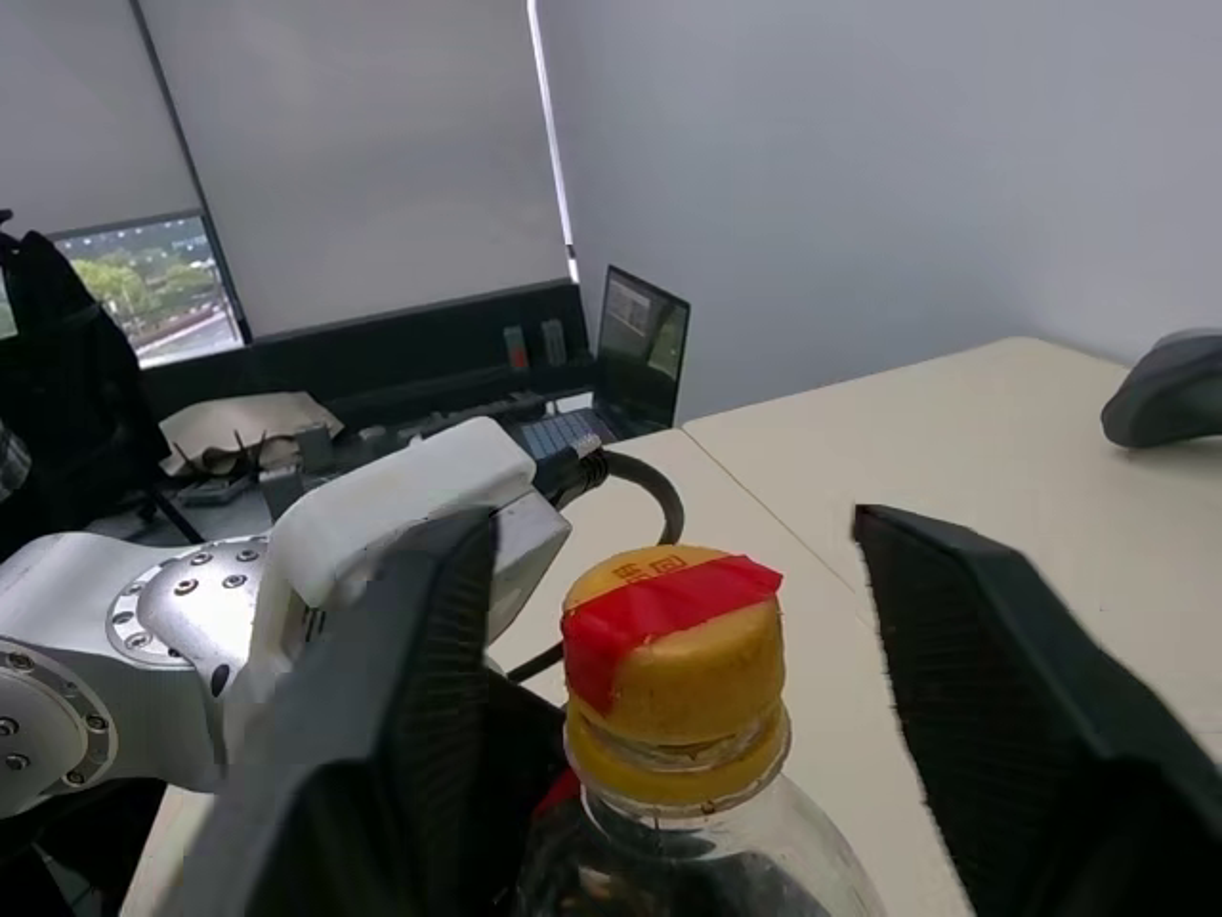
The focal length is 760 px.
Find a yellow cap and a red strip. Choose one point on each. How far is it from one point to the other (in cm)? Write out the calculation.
Yellow cap: at (701, 686), depth ≈ 7.7 cm
Red strip: at (638, 612), depth ≈ 8.0 cm
Difference in the image plane ≈ 0.9 cm
Depth difference = 8.0 − 7.7 = 0.3 cm
Total distance = √(difference in the image plane² + depth difference²) = √(0.9² + 0.3²) = 0.9 cm
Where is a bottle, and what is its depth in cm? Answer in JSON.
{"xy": [676, 816], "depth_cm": 8.6}
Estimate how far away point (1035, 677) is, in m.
0.064
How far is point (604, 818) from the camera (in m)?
0.092
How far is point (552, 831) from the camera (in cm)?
10.6
